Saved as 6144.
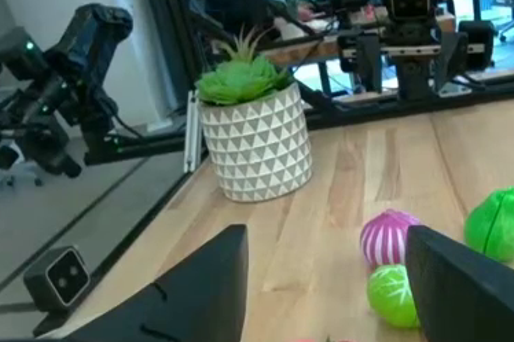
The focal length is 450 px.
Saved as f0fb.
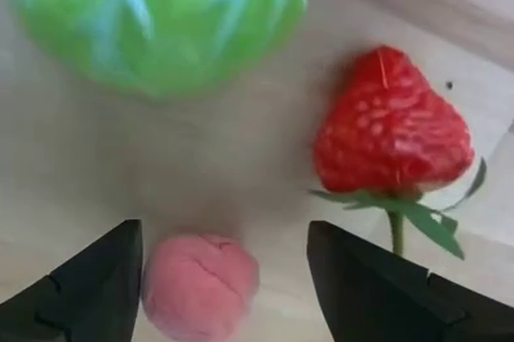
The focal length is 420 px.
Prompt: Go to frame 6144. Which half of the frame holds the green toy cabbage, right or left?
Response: right

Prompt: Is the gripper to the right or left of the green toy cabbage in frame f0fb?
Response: right

